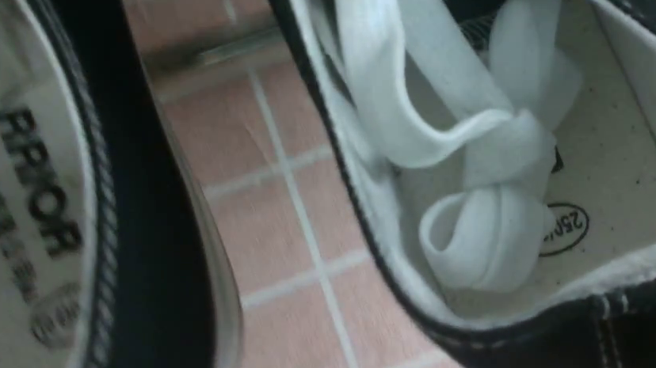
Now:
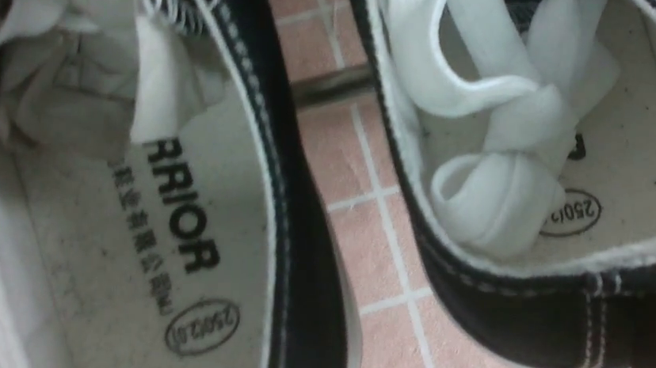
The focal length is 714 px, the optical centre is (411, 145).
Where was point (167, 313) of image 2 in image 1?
[32, 301]
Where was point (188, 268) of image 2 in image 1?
[50, 253]
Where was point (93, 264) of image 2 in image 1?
out of view
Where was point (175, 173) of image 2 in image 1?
[30, 151]
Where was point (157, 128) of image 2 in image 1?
out of view
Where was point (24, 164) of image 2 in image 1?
out of view
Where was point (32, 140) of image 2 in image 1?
out of view
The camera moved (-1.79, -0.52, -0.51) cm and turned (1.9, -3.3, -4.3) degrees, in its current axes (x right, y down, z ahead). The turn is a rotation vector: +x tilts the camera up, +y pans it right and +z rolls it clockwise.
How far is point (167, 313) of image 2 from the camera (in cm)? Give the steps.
Match in image 1: (32, 301)
Lens distortion: small
Corrected for the turn = (32, 301) rotated by (-1.9, 3.3, 4.3) degrees = (70, 294)
Shift in x = 70 − 167 = -97 px
Pixels from centre = 70 − 411 = -341 px
Depth = (focal length × move right − pixels from centre × move ahead) / shift = (714 × (-1.79) − (-341) × (-0.51)) / (-97) = (-1278.06 − 173.91) / (-97) = -1451.97 / (-97) = 15.0 cm
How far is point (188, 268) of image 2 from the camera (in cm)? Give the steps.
Match in image 1: (50, 253)
Lens distortion: small
Corrected for the turn = (50, 253) rotated by (-1.9, 3.3, 4.3) degrees = (91, 249)
Shift in x = 91 − 188 = -97 px
Pixels from centre = 91 − 411 = -320 px
Depth = (focal length × move right − pixels from centre × move ahead) / shift = (714 × (-1.79) − (-320) × (-0.51)) / (-97) = (-1278.06 − 163.2) / (-97) = -1441.26 / (-97) = 14.9 cm
